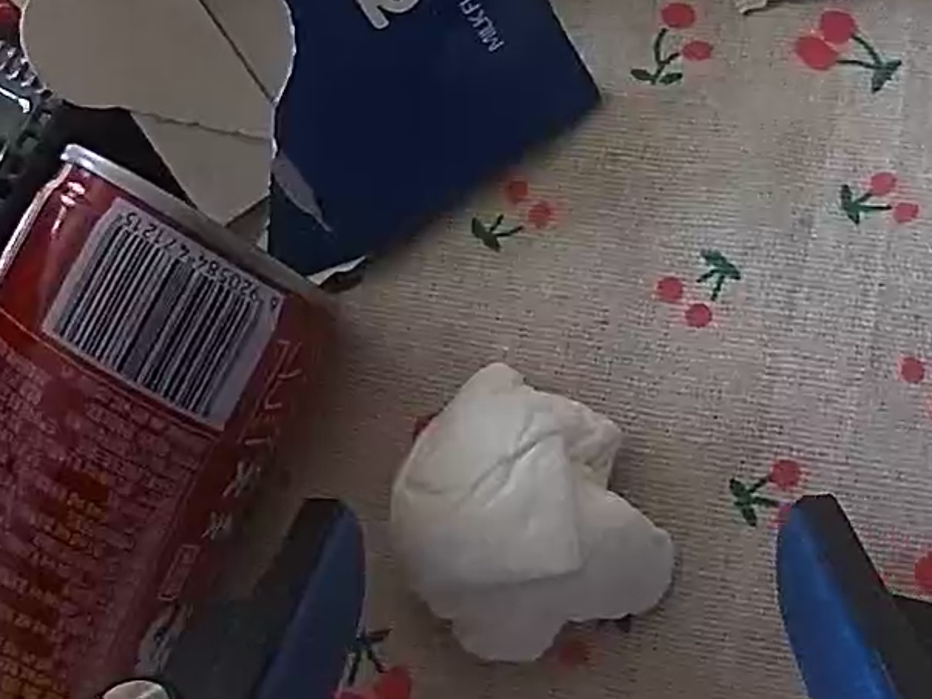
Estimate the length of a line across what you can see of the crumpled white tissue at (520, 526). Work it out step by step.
Real span ≈ 3.6 cm
Endpoints: (456, 392), (568, 627)
Apparent span = √((568 - 456)² + (627 - 392)²) = 260 px
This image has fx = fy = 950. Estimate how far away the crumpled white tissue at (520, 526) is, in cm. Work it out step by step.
Distance = focal length · real span / apparent span = 950 · 3.6 / 260 = 13.2 cm
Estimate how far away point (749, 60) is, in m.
0.156
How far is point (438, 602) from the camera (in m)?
0.125
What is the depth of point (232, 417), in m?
0.124
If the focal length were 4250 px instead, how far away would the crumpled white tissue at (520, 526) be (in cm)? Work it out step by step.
Distance = focal length · real span / apparent span = 4250 · 3.6 / 260 = 58.8 cm
